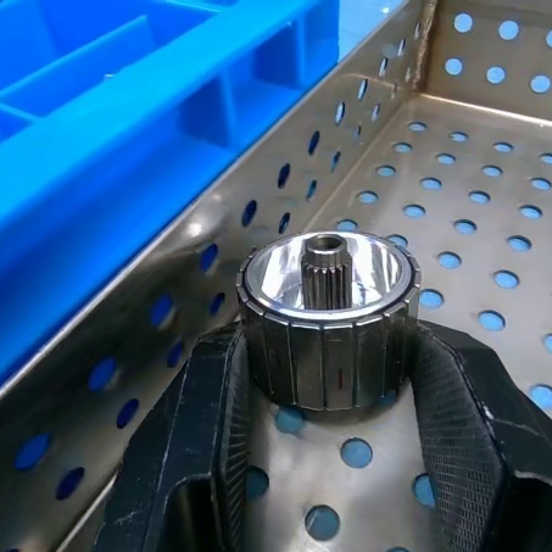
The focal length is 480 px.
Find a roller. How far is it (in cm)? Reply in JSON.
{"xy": [325, 319], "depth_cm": 8.4}
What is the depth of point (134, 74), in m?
0.09
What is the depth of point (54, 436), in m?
0.08
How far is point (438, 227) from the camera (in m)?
0.14
